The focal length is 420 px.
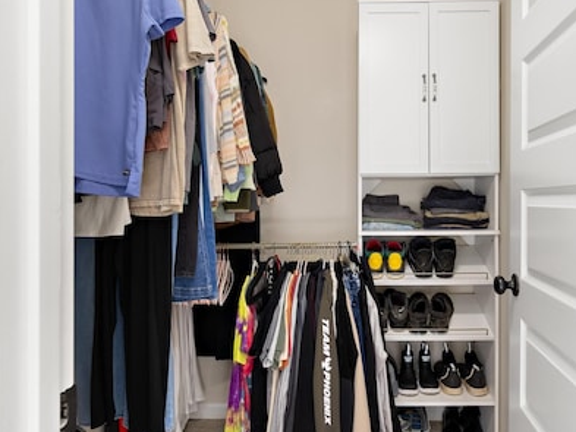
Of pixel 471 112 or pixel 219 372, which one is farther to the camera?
pixel 219 372

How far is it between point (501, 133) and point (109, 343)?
1.84m

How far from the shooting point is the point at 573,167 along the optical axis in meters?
0.76

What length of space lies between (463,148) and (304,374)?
4.14 feet

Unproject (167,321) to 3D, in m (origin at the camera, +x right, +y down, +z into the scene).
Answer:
(-0.34, 0.31, 1.32)

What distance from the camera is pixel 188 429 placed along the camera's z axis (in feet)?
7.69

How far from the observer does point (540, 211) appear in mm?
932

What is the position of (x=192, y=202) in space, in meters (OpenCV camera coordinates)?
(-0.29, -0.04, 1.37)

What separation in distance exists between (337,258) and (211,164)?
1.01m

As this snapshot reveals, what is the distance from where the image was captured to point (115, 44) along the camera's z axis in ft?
3.35

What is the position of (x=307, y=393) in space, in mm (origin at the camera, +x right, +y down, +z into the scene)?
(86, 708, 1695)

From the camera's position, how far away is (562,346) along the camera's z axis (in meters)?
0.81

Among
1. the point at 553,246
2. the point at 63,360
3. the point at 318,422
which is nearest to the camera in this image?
the point at 63,360

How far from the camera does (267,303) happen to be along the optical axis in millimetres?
1853

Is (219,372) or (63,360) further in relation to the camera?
(219,372)

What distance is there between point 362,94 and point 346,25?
60 centimetres

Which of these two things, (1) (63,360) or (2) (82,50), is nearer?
(1) (63,360)

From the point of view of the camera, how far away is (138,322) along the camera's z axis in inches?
51.7

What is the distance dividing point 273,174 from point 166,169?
72 centimetres

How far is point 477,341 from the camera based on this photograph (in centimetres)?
212

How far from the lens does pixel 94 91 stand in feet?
3.36

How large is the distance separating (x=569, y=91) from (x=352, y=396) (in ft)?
4.46

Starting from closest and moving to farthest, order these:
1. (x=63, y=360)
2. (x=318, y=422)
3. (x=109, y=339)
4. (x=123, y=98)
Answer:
(x=63, y=360) → (x=123, y=98) → (x=109, y=339) → (x=318, y=422)
